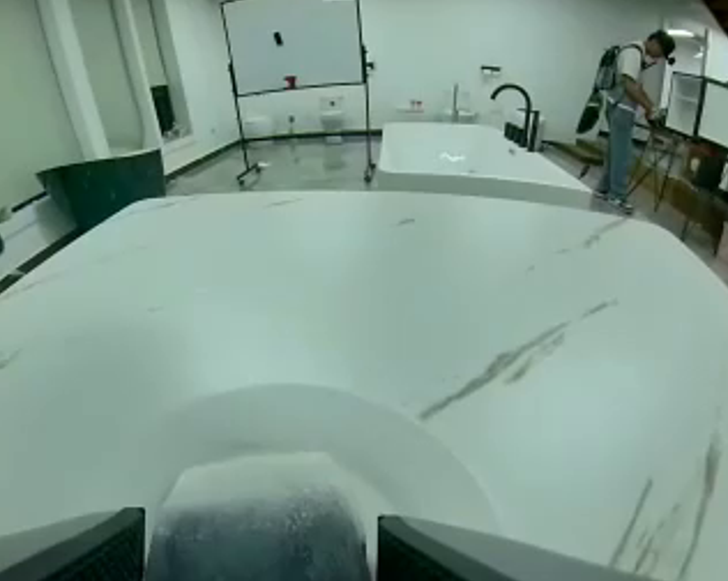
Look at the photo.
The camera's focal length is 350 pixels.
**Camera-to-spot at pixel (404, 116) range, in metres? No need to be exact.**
5.2 m

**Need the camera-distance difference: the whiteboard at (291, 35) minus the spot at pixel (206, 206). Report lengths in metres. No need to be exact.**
2.4 m

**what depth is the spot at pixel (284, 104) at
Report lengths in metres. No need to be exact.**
4.9 m

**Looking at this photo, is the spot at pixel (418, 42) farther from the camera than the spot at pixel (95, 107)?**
Yes

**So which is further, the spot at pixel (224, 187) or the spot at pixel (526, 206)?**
The spot at pixel (224, 187)

